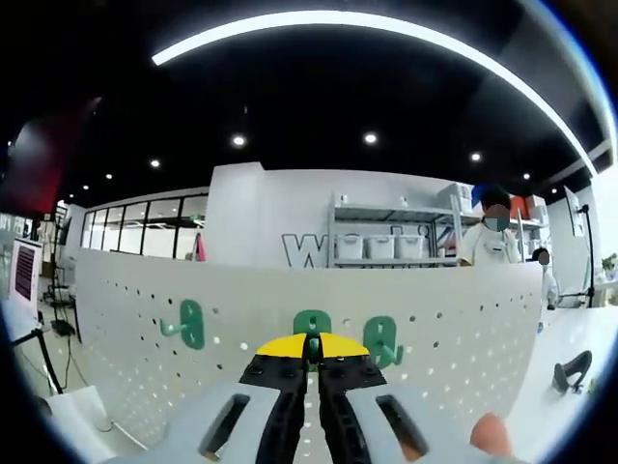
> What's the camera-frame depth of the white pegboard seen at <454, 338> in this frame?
~0.13 meters.
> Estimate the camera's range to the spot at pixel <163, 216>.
~3.30 meters.
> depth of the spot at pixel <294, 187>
~2.73 meters.
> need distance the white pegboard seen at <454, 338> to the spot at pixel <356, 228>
~2.49 meters.
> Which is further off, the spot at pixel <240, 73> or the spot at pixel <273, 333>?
The spot at pixel <240, 73>.
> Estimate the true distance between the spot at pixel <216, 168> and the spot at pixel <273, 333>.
~3.05 meters.
